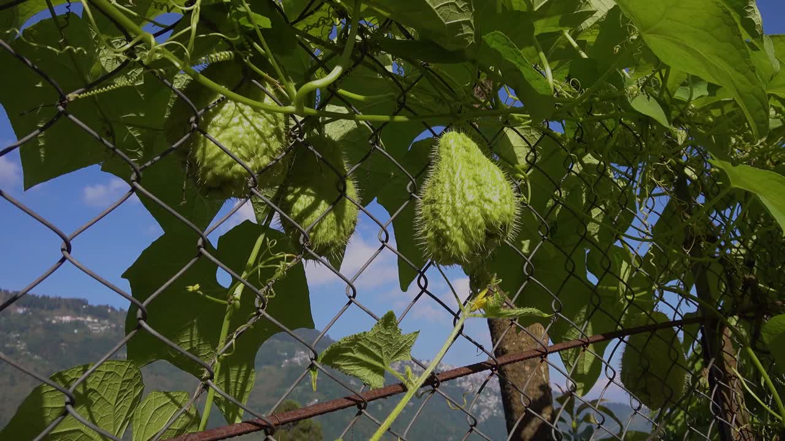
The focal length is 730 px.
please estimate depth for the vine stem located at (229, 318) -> about 69 cm
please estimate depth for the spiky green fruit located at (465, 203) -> about 69 cm
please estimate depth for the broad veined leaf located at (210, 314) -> about 76 cm
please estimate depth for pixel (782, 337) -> about 97 cm
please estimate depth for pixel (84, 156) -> about 73 cm
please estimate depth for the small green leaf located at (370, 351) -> about 66 cm
